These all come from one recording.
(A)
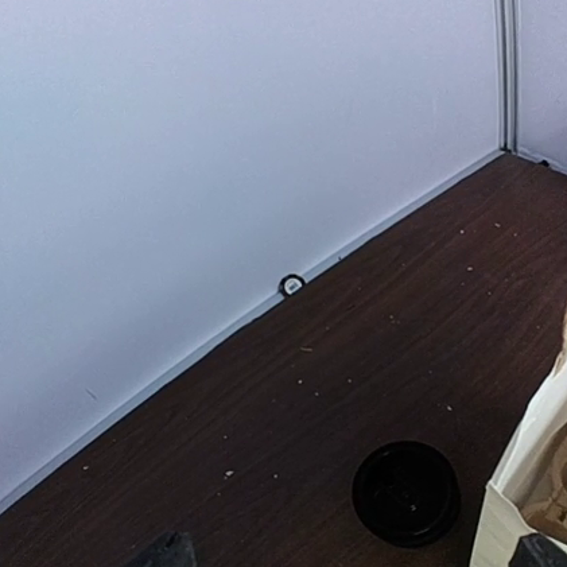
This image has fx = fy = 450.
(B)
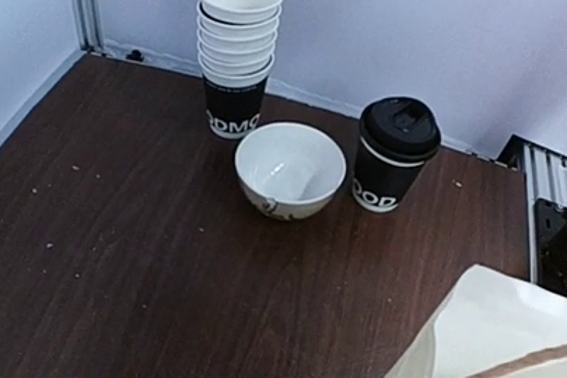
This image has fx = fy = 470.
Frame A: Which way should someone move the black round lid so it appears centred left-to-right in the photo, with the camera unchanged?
left
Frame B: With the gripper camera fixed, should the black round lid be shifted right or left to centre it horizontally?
left
